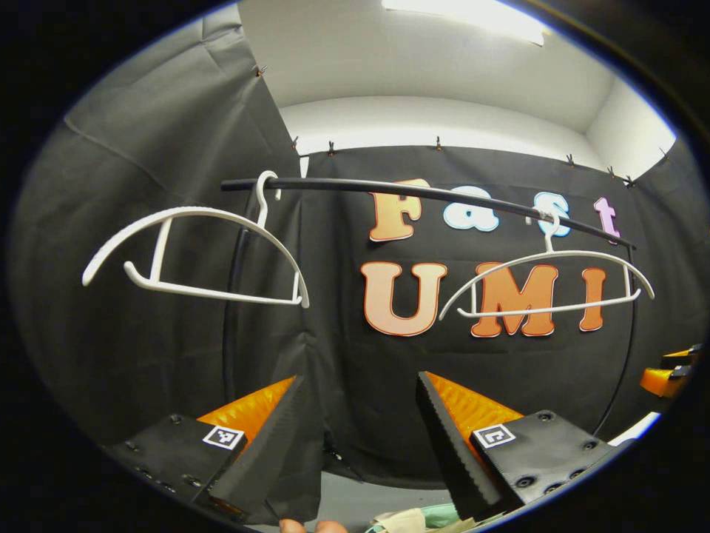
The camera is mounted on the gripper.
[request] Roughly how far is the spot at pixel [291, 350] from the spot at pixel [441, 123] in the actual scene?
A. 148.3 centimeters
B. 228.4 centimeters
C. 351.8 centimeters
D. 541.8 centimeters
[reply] B
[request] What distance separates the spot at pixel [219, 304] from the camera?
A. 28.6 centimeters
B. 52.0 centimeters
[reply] B
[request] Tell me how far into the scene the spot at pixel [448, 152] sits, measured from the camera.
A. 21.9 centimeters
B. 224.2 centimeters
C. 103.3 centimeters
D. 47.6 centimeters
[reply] C
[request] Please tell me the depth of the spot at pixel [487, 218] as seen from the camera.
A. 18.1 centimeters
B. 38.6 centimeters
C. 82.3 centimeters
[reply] C
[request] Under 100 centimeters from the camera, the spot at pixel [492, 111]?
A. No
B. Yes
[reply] A
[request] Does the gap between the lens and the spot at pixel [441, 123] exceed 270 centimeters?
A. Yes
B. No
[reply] B
